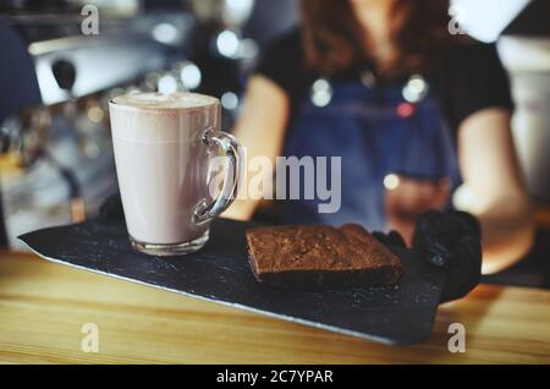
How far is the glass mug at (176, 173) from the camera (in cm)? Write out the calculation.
Opposite edges: (175, 92), (175, 255)
Real size ≈ 20.0 cm
Apparent size = 255 − 92 = 163 px
Focal length ≈ 560 px
Distance from the camera = focal length × real size ÷ apparent size = 560 × 20.0 ÷ 163 = 68.7 cm
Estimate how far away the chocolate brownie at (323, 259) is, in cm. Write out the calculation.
Opposite edges: (248, 258), (397, 256)
Real size ≈ 17.0 cm
Apparent size = √((397 − 248)² + (258 − 256)²) = 149 px
Distance from the camera = focal length × real size ÷ apparent size = 560 × 17.0 ÷ 149 = 63.9 cm
